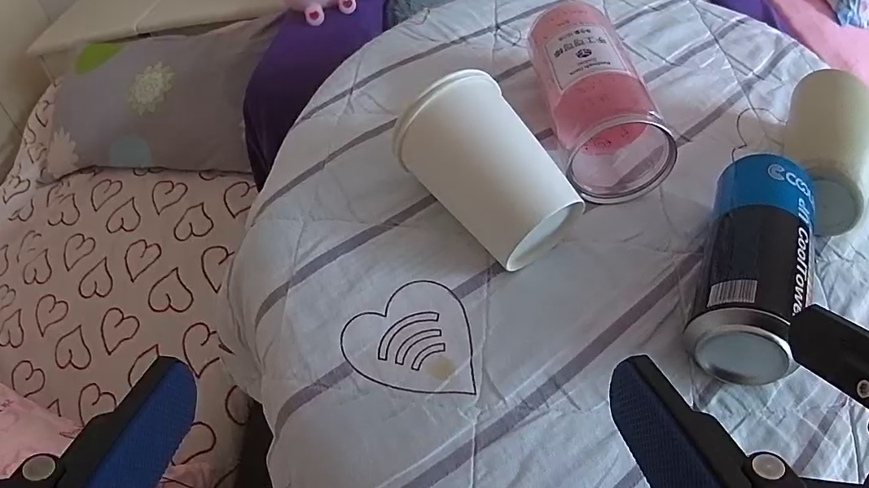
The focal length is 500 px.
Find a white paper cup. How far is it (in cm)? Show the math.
Pixel: (467, 145)
Edges: (447, 208), (527, 128)
Apparent size = √((527 − 447)² + (208 − 128)²) = 113 px
Physical size ≈ 5.8 cm
Depth = focal length × physical size / apparent size = 500 × 5.8 / 113 = 25.7 cm
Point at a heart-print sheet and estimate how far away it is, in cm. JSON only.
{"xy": [77, 277], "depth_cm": 82.4}
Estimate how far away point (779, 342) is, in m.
0.163
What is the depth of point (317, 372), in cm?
23.5
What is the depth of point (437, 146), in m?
0.252
